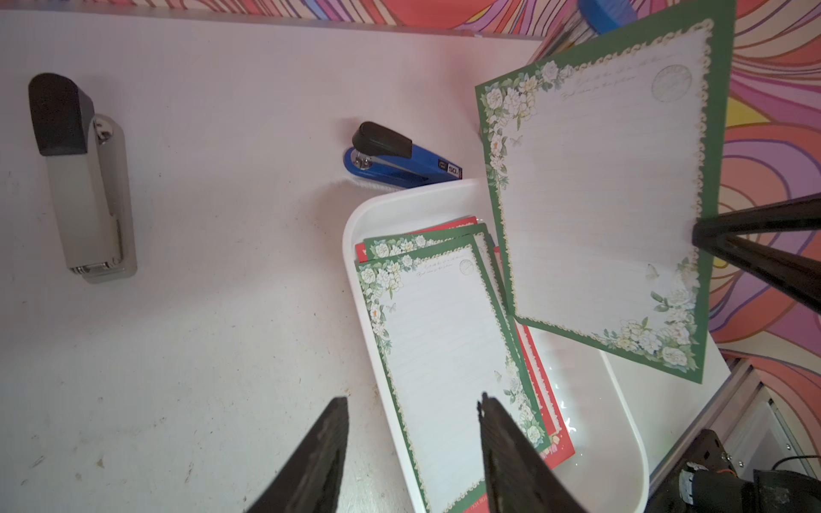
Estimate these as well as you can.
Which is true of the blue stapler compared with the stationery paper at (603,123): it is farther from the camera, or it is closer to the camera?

farther

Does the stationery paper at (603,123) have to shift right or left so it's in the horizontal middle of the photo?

left

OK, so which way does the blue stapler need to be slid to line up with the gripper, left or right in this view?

right

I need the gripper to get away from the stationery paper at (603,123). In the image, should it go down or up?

down

